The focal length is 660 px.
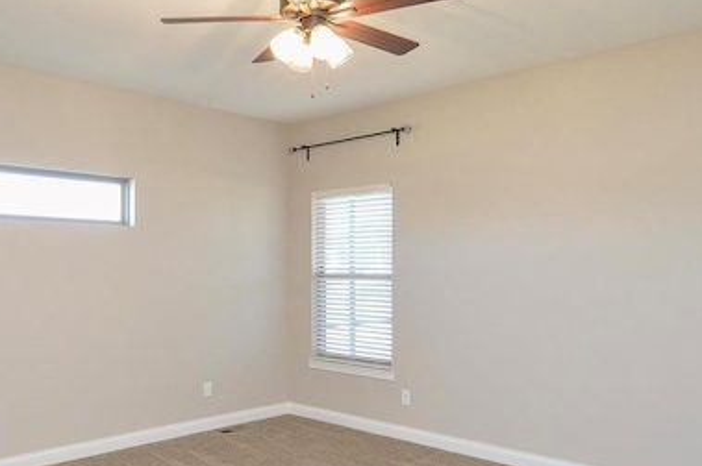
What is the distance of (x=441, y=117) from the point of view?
539 centimetres

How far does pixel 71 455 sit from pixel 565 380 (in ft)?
11.4

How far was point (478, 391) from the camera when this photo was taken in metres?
5.11

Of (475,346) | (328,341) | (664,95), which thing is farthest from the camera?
(328,341)

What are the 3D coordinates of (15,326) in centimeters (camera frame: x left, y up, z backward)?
(231, -65, -434)

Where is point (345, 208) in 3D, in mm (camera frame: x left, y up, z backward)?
(67, 229, -6114)

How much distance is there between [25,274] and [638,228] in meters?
4.07

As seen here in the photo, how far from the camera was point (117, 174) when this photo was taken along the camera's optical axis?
5017 mm

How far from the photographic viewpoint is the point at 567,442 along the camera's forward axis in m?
4.67

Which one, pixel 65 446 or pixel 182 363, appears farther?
pixel 182 363

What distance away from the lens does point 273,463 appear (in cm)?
469

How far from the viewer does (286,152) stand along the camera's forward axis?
21.3 feet

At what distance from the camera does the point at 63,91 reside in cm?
467

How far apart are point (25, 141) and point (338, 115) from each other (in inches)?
109

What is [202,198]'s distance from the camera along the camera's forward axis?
569 centimetres

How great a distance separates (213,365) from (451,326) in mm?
2038

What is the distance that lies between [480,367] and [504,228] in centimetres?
105

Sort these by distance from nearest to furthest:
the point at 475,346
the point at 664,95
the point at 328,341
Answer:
the point at 664,95
the point at 475,346
the point at 328,341

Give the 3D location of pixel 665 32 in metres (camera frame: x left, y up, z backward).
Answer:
(-1.85, 1.20, -4.23)

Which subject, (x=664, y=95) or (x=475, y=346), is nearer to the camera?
(x=664, y=95)

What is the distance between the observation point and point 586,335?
4641mm

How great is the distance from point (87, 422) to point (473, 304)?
3.01m
